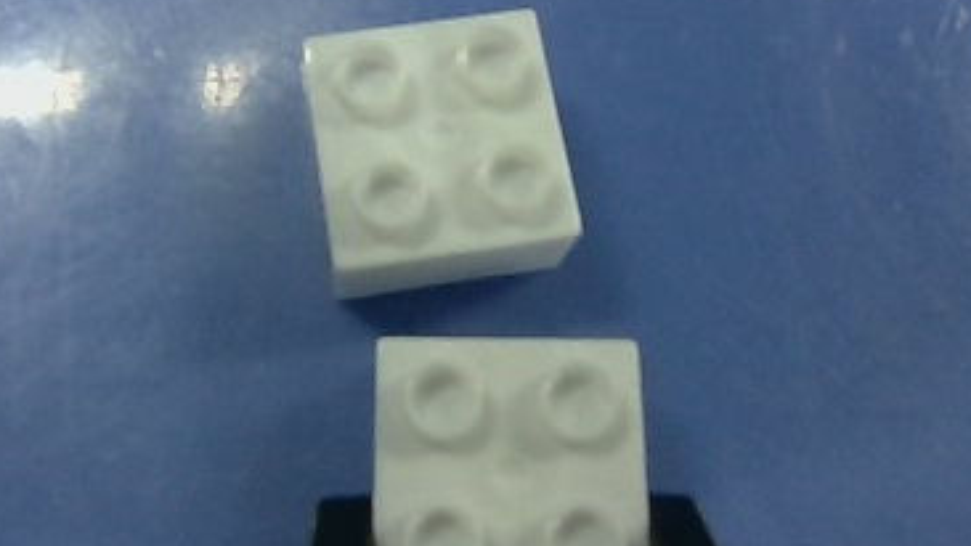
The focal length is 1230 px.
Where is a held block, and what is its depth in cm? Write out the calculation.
Location: (513, 481)
Edges: (375, 481), (646, 481)
Apparent size = 646 - 375 = 271 px
Physical size ≈ 3.1 cm
Distance from the camera = focal length * physical size / apparent size = 1230 * 3.1 / 271 = 14.1 cm
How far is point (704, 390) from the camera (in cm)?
17.0
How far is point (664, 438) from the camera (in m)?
0.168
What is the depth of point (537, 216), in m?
0.156
